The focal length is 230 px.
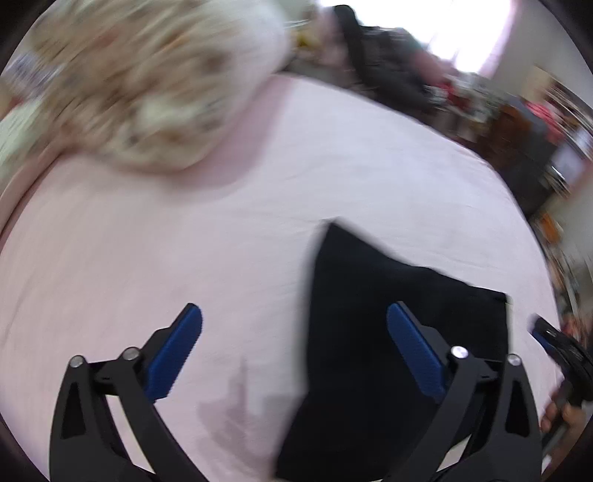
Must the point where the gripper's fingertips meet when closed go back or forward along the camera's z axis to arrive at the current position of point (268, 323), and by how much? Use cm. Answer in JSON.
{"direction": "forward", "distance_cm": 6.8}

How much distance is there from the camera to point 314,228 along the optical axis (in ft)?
0.910

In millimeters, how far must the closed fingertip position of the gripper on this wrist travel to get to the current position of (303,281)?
103

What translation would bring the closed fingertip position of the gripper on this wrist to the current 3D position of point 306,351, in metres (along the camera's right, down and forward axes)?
(0.008, 0.050, 0.034)

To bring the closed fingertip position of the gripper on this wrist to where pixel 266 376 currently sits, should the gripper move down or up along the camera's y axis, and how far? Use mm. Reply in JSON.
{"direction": "down", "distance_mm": 78}

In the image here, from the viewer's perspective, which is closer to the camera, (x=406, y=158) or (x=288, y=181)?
(x=288, y=181)

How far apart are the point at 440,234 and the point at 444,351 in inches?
13.86

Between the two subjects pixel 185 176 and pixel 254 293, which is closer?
pixel 254 293

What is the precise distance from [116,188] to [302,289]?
27.4cm

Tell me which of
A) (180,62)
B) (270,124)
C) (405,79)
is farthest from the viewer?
(405,79)

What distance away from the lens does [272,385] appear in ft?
0.544

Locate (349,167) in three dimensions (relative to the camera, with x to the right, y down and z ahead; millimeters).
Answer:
(94, -133, 379)

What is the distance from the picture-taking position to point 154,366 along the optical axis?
2.37 inches

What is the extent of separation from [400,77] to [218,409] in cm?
137.6

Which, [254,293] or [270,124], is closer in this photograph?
[254,293]

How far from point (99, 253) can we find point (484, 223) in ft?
2.434

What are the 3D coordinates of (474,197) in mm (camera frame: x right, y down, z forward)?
(515, -132, 501)

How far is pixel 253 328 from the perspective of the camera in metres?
0.192

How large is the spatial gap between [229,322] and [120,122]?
0.283 m

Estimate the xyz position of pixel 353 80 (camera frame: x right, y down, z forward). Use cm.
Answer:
(35.9, -101.4, 112.8)

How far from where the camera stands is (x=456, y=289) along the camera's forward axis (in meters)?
0.211

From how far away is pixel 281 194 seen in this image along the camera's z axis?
296 mm

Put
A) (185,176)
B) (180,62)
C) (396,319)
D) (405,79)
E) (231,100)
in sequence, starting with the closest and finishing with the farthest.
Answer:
1. (396,319)
2. (180,62)
3. (231,100)
4. (185,176)
5. (405,79)

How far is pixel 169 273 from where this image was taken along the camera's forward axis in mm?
197

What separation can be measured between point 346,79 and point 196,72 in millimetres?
1678

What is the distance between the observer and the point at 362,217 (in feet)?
1.024

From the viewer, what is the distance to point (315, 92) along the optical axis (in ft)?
1.949
